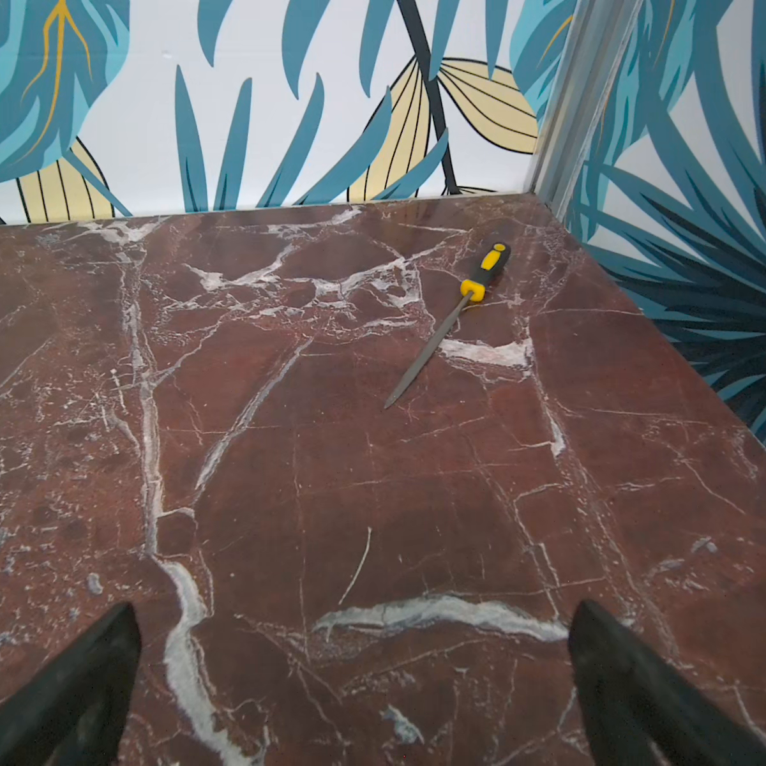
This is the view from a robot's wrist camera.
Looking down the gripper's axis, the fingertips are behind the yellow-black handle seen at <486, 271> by 25.3 centimeters.
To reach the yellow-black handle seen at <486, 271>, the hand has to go right.
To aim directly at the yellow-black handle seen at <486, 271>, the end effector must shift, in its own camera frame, up.
